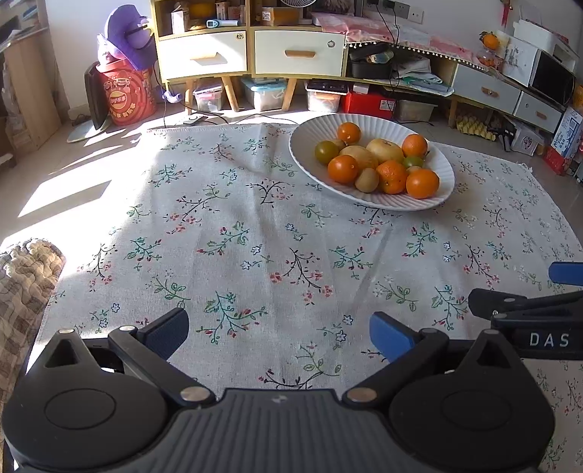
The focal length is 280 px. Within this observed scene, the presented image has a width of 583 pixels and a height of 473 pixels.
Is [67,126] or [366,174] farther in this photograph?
[67,126]

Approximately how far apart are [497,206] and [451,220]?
11.4 centimetres

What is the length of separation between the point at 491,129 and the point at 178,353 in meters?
1.781

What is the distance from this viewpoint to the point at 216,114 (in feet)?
3.810

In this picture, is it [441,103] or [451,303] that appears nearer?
[451,303]

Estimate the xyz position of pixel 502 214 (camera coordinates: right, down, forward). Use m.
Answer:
(0.307, -0.035, 0.327)

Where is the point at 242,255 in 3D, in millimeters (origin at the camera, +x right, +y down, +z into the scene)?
(-45, 17, 255)

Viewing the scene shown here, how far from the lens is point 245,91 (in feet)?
3.891

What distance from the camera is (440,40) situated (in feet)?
3.078

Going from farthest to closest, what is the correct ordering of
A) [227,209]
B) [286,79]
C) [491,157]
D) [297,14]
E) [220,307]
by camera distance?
[286,79] → [297,14] → [491,157] → [227,209] → [220,307]

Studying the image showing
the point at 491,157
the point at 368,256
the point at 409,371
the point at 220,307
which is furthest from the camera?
the point at 491,157

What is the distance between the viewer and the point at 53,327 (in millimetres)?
180

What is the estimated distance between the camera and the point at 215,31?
85.8 centimetres

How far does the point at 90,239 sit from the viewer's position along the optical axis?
0.253 m

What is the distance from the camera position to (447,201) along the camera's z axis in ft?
1.085

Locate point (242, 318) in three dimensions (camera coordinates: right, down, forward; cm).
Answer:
(-3.8, 6.5, 21.5)

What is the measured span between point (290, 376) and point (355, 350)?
5.5cm

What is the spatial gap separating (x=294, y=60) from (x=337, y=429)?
120.6cm

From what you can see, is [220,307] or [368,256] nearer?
[220,307]

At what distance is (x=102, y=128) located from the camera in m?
1.082

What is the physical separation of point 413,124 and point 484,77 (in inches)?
18.99

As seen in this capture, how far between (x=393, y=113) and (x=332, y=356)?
4.140 feet

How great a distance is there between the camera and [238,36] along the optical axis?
0.889m
